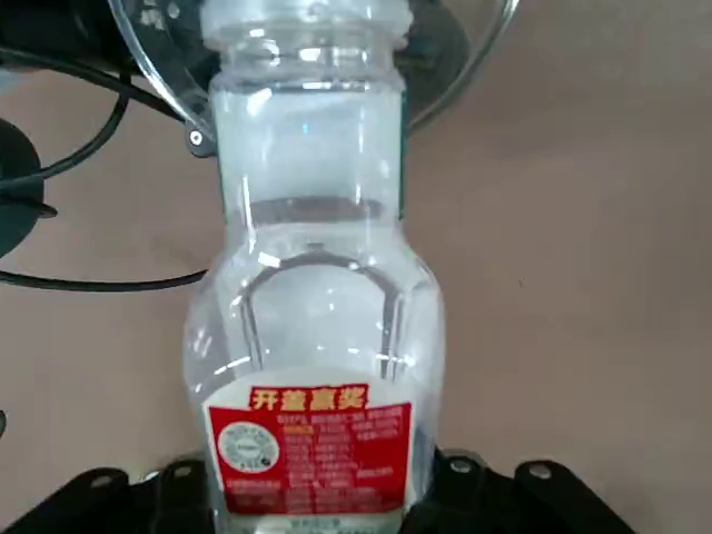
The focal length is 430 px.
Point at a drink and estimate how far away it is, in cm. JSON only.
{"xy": [312, 323], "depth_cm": 10.5}
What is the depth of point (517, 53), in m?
0.42
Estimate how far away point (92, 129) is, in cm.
57.3
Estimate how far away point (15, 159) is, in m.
0.25
